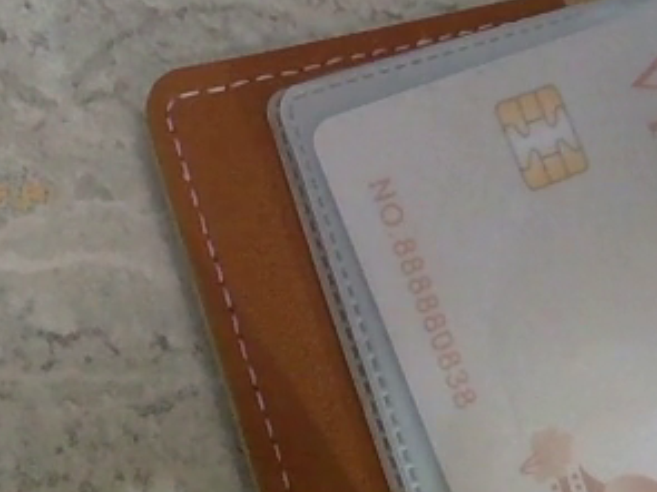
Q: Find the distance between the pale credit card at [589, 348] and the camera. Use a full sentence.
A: The distance from the camera to the pale credit card at [589, 348] is 10.2 cm.
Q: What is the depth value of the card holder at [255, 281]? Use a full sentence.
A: Relative to the camera, the card holder at [255, 281] sits at a depth of 9.8 cm.
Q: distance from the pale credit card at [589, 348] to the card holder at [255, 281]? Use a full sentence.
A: Measured in 3D, the distance from the pale credit card at [589, 348] to the card holder at [255, 281] is 3.9 cm.
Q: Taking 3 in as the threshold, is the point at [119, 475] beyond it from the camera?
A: yes
